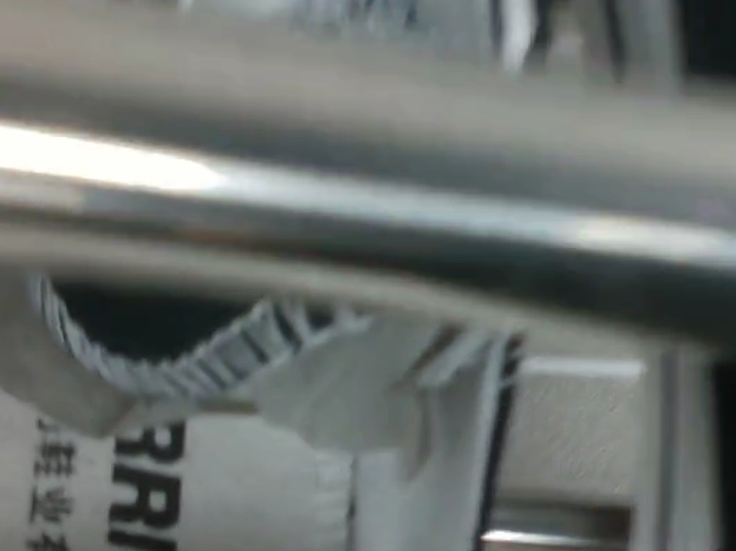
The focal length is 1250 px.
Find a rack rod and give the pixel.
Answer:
(510,201)

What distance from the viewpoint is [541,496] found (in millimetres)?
255

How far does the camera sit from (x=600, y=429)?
0.267 m

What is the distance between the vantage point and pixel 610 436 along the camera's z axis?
0.875ft

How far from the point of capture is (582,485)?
260mm

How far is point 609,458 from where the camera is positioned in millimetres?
264
